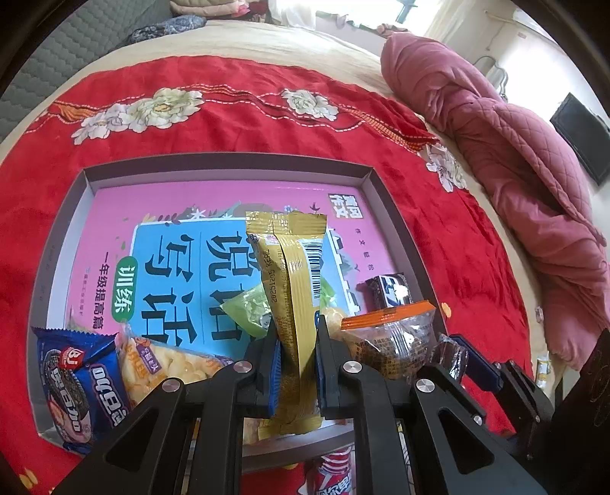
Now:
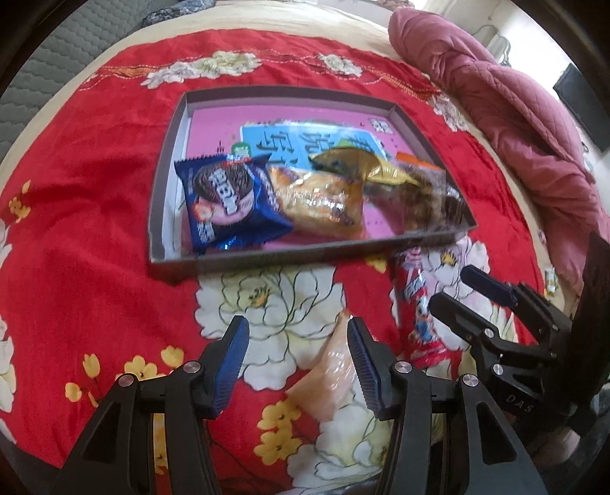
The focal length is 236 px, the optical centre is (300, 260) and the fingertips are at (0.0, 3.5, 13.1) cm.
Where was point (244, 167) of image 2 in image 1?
[74, 377]
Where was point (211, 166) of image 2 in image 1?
[52, 356]
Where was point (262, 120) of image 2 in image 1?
[167, 212]
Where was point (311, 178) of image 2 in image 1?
[178, 366]
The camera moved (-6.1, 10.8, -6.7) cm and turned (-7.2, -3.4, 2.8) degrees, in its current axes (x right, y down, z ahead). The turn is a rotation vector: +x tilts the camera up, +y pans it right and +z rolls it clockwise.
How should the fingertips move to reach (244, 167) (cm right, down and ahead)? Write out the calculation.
Same point in image 1: (74, 377)
Lens distortion: too large to triangulate
Depth ≈ 13.7 cm
Right of the camera ≈ -3.5 cm
Down from the camera ≈ -5.9 cm
From the fingertips = (right, down, depth) − fingertips = (-3.5, -5.9, 13.7) − (0.0, 3.5, 13.1) = (-3.5, -9.4, 0.6) cm
Between the fingers? no
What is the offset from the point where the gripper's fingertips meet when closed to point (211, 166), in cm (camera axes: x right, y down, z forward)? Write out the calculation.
Same point in image 1: (52, 356)
Lens distortion: too large to triangulate
Depth ≈ 13.8 cm
Right of the camera ≈ -5.8 cm
Down from the camera ≈ -6.2 cm
From the fingertips = (right, down, depth) − fingertips = (-5.8, -6.2, 13.8) − (0.0, 3.5, 13.1) = (-5.8, -9.7, 0.7) cm
Between the fingers? no
